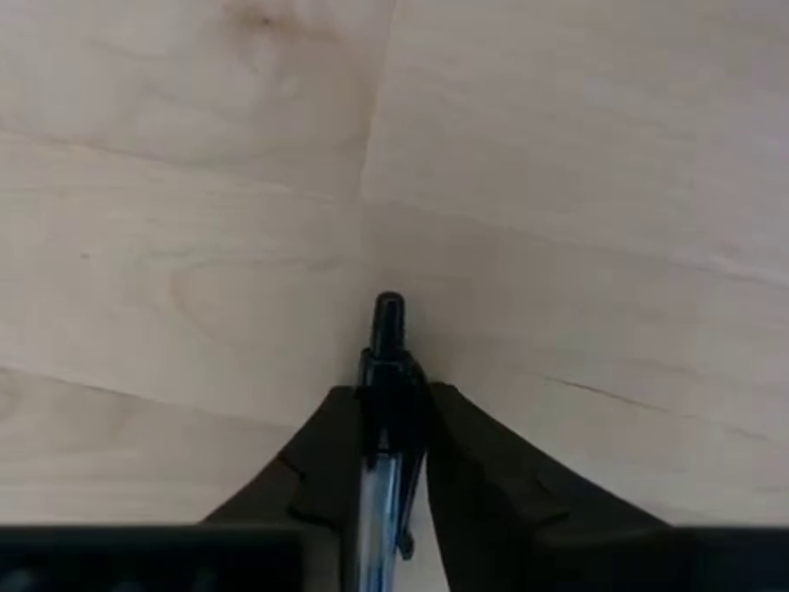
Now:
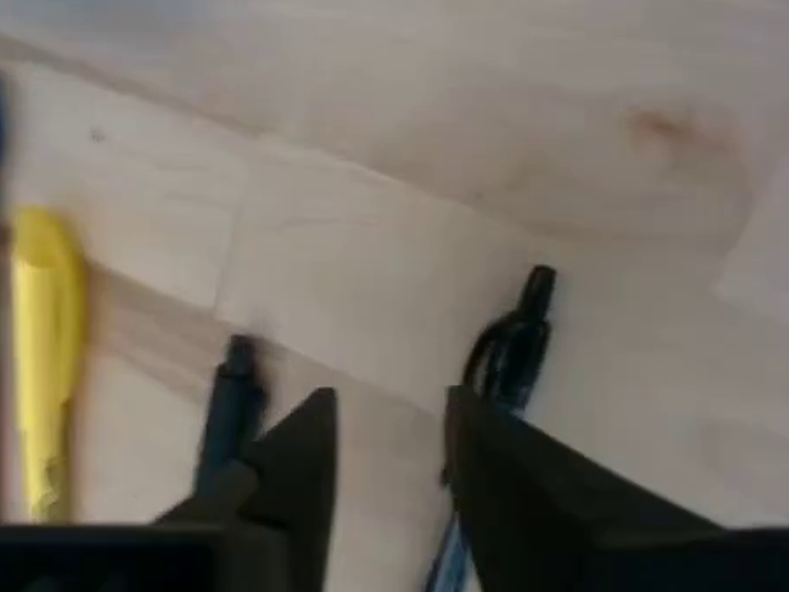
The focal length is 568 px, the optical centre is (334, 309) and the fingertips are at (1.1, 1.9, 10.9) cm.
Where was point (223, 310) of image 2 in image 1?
out of view
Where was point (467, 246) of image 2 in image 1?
[111, 196]
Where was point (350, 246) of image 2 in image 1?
out of view
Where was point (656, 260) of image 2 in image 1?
[300, 177]
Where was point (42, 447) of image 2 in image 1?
out of view
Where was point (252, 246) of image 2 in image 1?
out of view
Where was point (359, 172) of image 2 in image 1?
out of view
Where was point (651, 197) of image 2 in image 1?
[274, 106]
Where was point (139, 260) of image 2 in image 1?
out of view
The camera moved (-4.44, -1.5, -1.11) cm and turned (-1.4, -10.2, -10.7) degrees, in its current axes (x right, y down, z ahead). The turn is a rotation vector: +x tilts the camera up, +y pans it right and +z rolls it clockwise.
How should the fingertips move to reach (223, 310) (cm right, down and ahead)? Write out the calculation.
Match in image 1: out of view, so can't triangulate
Depth by eye ≈ 13.6 cm
Right of the camera = (x - centre x) × depth / focal length = (223 - 334) × 13.6 / 568 = -2.7 cm
Down from the camera = (y - centre y) × depth / focal length = (310 - 309) × 13.6 / 568 = 0.0 cm
Offset = (right, down, depth) - fingertips = (-2.7, 0.0, 13.6) - (1.1, 1.9, 10.9) = (-3.8, -1.9, 2.7) cm
Between the fingers? no
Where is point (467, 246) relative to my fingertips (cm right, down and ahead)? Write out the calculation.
Match in image 1: (111, 196)
Lens distortion: small
Corrected for the turn = (111, 196) rotated by (1.4, 10.2, 10.7) degrees = (244, 159)
Shift in x = 244 - 467 = -223 px
Pixels from centre = 244 - 334 = -90 px
Depth = (focal length × move right - pixels from centre × move ahead) / shift = (568 × (-4.44) - (-90) × (-1.11)) / (-223) = (-2521.92 - 99.9) / (-223) = -2621.82 / (-223) = 11.8 cm
Right of the camera = (x - centre x) × depth / focal length = (467 - 334) × 11.8 / 568 = 2.8 cm
Down from the camera = (y - centre y) × depth / focal length = (246 - 309) × 11.8 / 568 = -1.3 cm
Offset = (right, down, depth) - fingertips = (2.8, -1.3, 11.8) - (1.1, 1.9, 10.9) = (1.7, -3.2, 0.9) cm
Between the fingers? no
